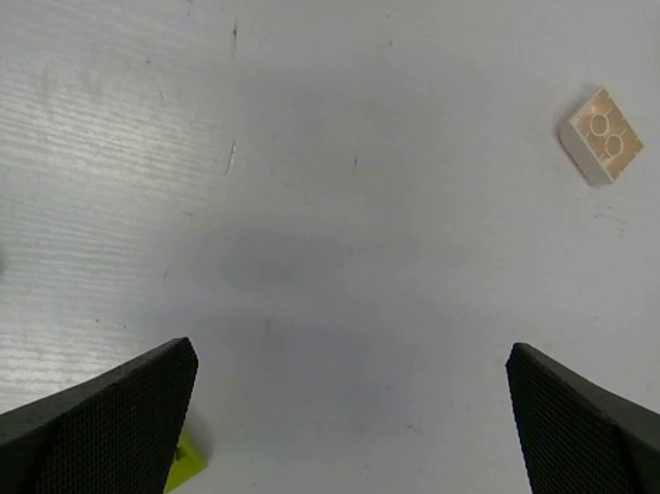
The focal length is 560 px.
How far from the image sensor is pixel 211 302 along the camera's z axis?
0.285 metres

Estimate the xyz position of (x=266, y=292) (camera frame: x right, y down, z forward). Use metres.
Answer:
(-0.032, 0.024, 0.291)

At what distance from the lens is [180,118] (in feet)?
0.901

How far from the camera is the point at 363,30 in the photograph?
0.292 metres

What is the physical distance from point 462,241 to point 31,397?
235 mm

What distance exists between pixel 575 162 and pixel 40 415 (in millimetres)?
315

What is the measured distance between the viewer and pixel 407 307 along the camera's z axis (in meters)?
0.311

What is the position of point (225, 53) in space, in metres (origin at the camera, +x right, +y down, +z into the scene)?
(-0.050, -0.093, 0.277)

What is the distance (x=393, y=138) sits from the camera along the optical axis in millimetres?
301

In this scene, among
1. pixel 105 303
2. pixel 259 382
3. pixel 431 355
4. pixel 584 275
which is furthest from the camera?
pixel 584 275

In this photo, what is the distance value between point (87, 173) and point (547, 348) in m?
0.276

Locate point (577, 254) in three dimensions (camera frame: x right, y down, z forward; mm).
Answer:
(155, 4, 336)

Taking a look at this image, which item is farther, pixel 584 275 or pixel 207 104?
pixel 584 275

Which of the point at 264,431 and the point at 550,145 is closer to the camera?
the point at 264,431

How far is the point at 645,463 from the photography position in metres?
0.072

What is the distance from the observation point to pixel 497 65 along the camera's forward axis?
0.312m

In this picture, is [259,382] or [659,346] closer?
[259,382]

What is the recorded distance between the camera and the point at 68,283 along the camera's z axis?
0.268m

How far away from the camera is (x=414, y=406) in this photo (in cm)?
31.7

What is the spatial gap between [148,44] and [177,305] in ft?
0.405

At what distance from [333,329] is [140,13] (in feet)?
0.587

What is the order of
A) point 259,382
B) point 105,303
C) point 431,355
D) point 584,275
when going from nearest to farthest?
point 105,303 < point 259,382 < point 431,355 < point 584,275

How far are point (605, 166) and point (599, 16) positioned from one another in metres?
0.091
